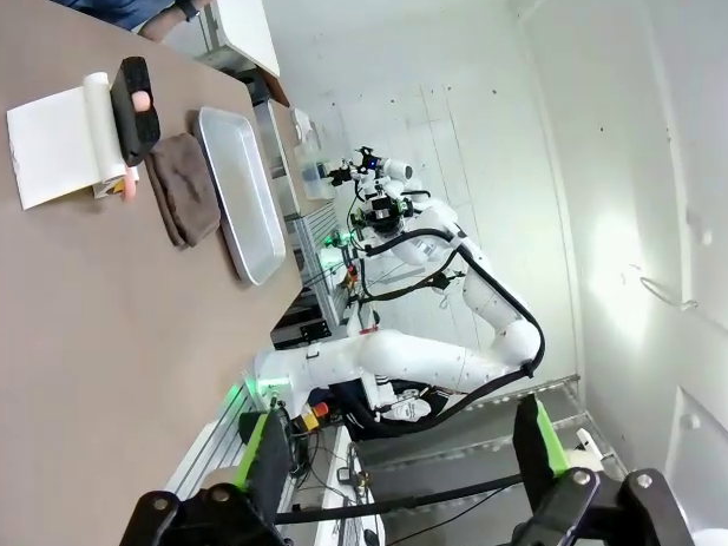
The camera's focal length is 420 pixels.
Q: What depth does the camera see the surface at 307,318 at?
[A] 1.24 meters
[B] 2.24 meters
[C] 4.03 meters
[D] 0.69 meters
A: B
Q: what depth is the surface at 616,302 at
[A] 10.19 meters
[B] 2.93 meters
[C] 19.01 meters
[D] 5.47 meters
A: B
Q: The tray at 261,241 — depth?
[A] 0.94 meters
[B] 1.51 meters
[C] 2.43 meters
[D] 3.90 meters
A: A
Q: What distance separates the tray at 261,241 from the surface at 307,318?
[A] 2.68 meters
[B] 1.33 meters
A: B
